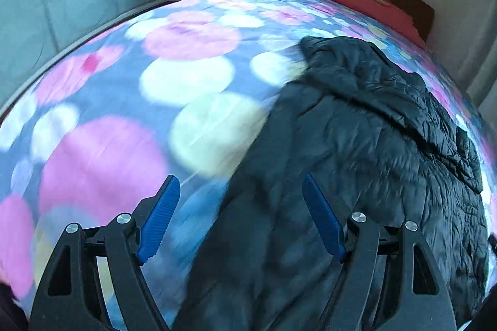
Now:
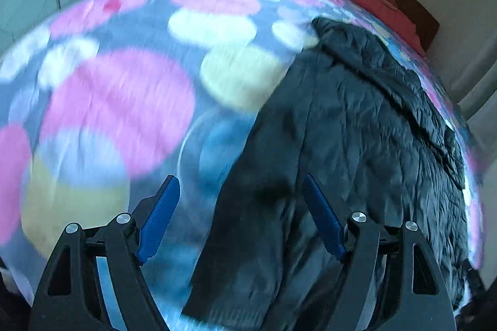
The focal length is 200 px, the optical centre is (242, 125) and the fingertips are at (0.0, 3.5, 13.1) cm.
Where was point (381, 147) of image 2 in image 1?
[379, 187]
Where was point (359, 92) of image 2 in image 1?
[353, 124]
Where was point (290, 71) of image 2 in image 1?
[270, 118]
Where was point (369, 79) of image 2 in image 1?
[364, 104]
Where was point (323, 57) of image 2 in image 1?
[308, 90]
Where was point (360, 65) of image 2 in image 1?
[353, 89]
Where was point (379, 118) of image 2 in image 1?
[377, 151]
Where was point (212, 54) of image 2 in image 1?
[184, 112]
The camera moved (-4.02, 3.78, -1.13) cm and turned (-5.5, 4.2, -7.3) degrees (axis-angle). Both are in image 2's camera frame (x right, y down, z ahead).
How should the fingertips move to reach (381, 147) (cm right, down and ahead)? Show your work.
In image 1: (379, 187)
Lens distortion: too large to triangulate
Estimated depth ≈ 18.5 cm
Right of the camera ≈ 15.7 cm
Down from the camera ≈ 2.5 cm
From the fingertips = (right, down, depth) - fingertips = (15.7, 2.5, 18.5) - (0.0, 3.5, 13.1) = (15.7, -1.0, 5.4) cm
Between the fingers? no
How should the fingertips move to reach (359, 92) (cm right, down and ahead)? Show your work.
In image 1: (353, 124)
Lens distortion: too large to triangulate
Estimated depth ≈ 22.6 cm
Right of the camera ≈ 15.3 cm
Down from the camera ≈ -4.4 cm
From the fingertips = (right, down, depth) - fingertips = (15.3, -4.4, 22.6) - (0.0, 3.5, 13.1) = (15.3, -7.9, 9.5) cm
Between the fingers? no
